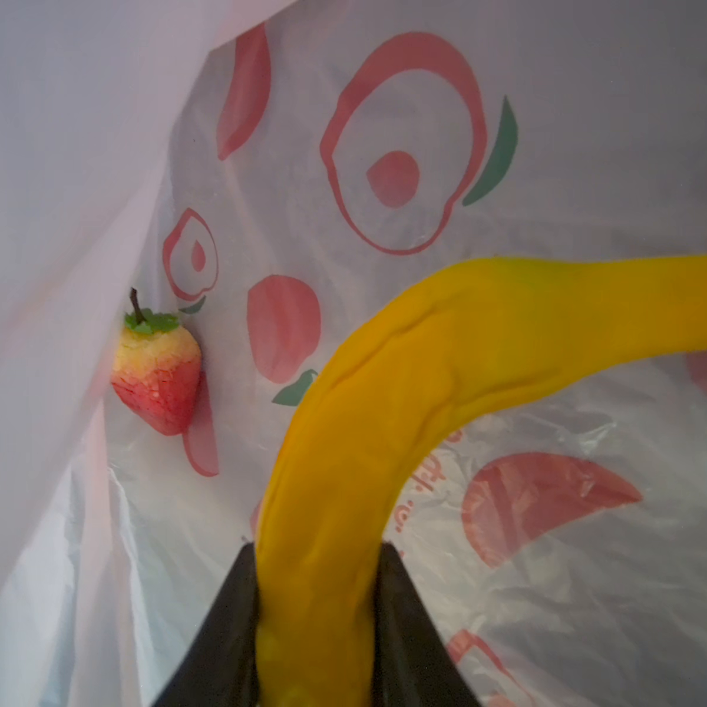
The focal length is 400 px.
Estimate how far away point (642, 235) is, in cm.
10.3
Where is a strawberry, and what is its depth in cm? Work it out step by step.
Pixel: (157, 364)
Endpoints: (116, 354), (199, 373)
Apparent size = √((199 - 116)² + (373 - 354)²) = 85 px
True size ≈ 4.5 cm
Distance = focal length × true size / apparent size = 400 × 4.5 / 85 = 21.2 cm
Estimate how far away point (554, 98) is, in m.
0.11
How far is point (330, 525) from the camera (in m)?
0.07
